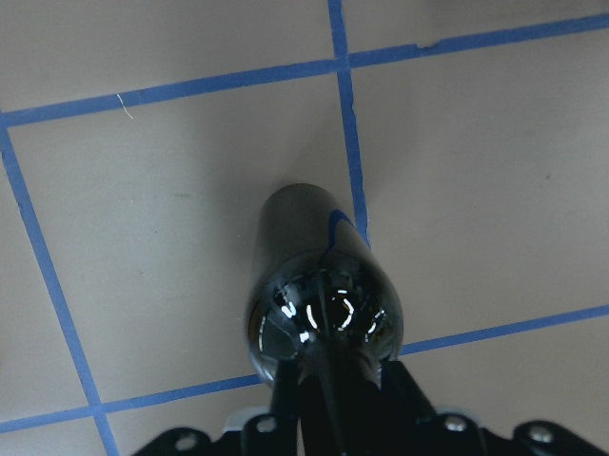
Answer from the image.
Operator: Tell me the distance between the camera and the surface at [572, 154]. Round it.
Robot: 34 centimeters
Operator: So is the surface at [163, 373] further from the camera than 80 centimeters, would you say? Reply YES or NO.
Robot: NO
Operator: What is the distance between the surface at [121, 149] and the surface at [309, 320], measured point to point? Round it.
Robot: 21 centimeters
Operator: Compute the depth of the surface at [157, 380] in camera coordinates. Round it.
Robot: 36 centimeters
Operator: distance camera the surface at [309, 320]
Round it.
Robot: 17 centimeters
Operator: Please report the distance between the lens and the surface at [440, 137]. Round it.
Robot: 33 centimeters
